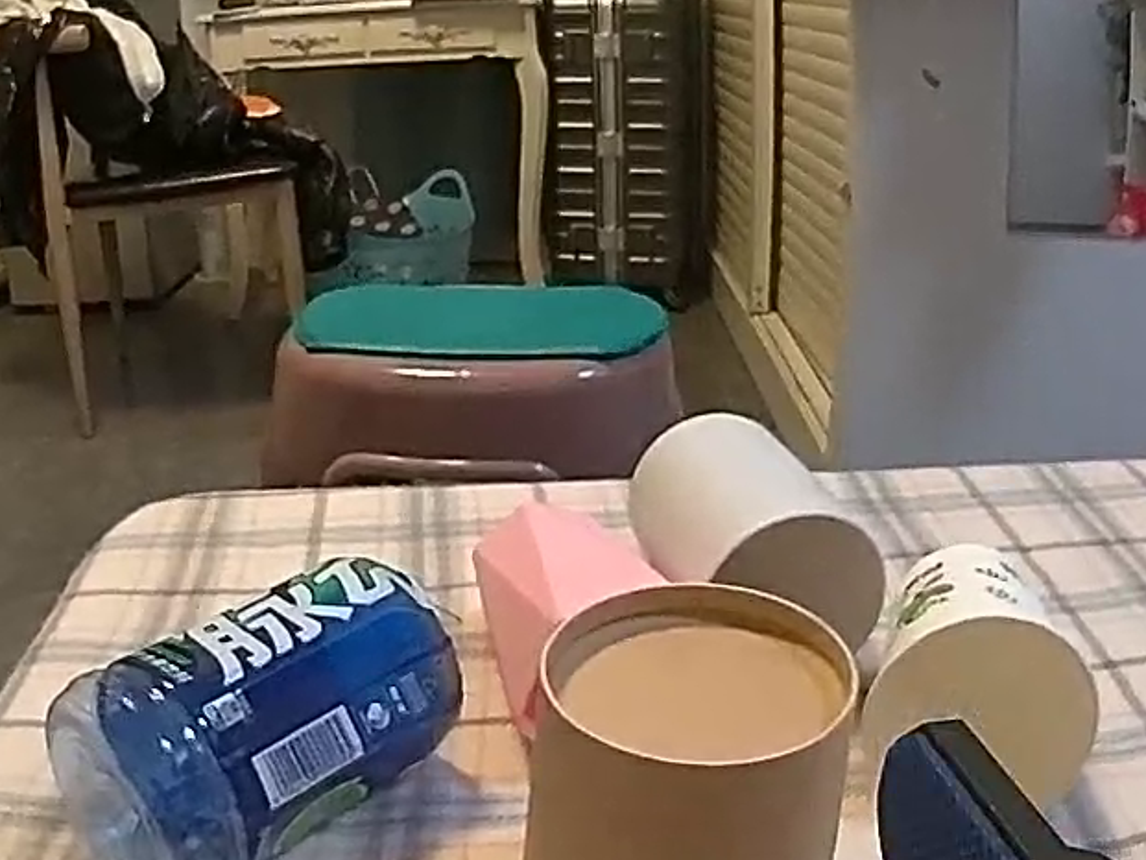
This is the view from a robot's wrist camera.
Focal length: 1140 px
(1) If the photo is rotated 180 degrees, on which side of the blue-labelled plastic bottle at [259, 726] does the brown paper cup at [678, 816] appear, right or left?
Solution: Left.
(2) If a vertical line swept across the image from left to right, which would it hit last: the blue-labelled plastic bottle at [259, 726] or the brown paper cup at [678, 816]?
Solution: The brown paper cup.
